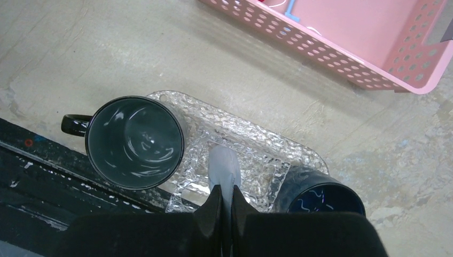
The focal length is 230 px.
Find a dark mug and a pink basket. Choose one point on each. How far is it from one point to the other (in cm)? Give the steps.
Dark mug: at (134, 132), depth ≈ 28.9 cm
Pink basket: at (381, 29), depth ≈ 31.2 cm
Difference in the image plane ≈ 35.5 cm
Depth difference = 31.2 - 28.9 = 2.3 cm
Total distance = √(difference in the image plane² + depth difference²) = √(35.5² + 2.3²) = 35.6 cm
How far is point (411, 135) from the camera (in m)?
0.335
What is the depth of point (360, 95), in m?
0.322
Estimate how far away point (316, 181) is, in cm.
24.4
